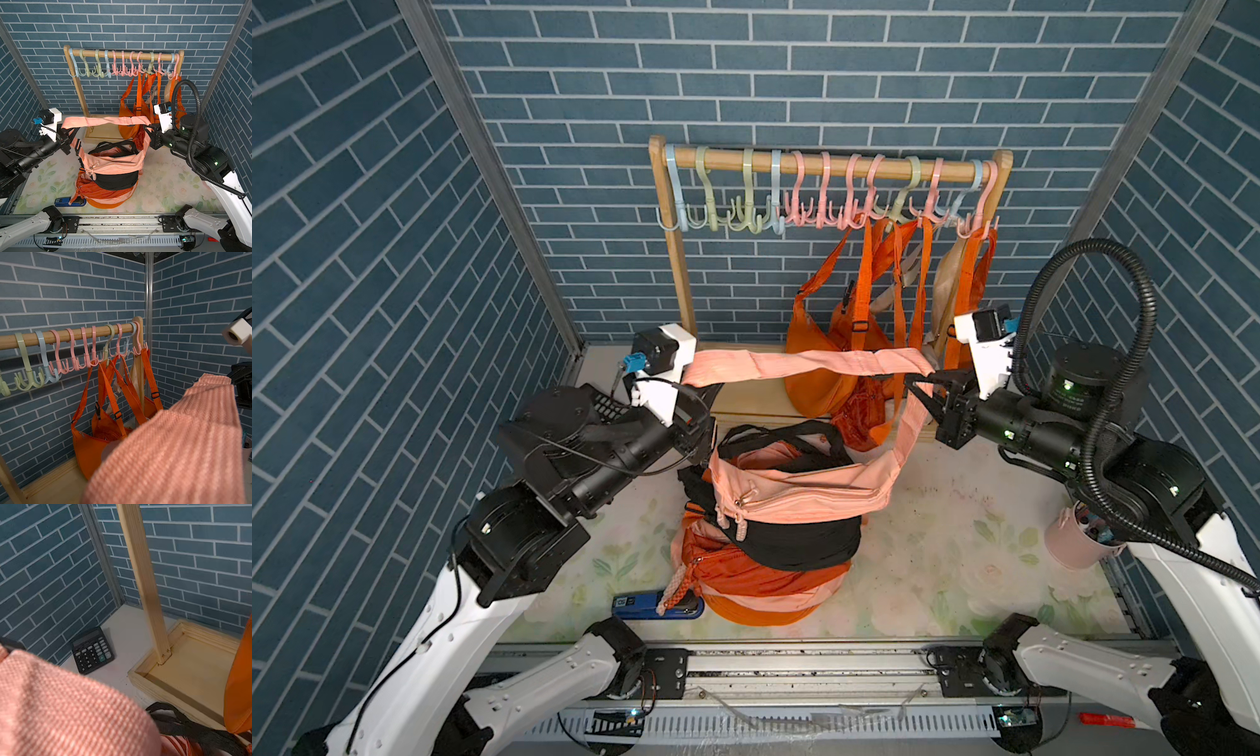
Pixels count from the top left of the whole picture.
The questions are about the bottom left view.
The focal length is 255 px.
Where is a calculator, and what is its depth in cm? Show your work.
Position in the image: (91, 650)
Opposite edges: (74, 658), (107, 642)
Span in pixels = sqrt((107 - 74)^2 + (658 - 642)^2) = 37 px
True span: about 11.7 cm
Distance = focal length * true span / span in pixels = 255 * 11.7 / 37 = 80.6 cm
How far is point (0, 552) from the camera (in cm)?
68.9
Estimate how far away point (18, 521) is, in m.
0.701
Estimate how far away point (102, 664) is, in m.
0.797
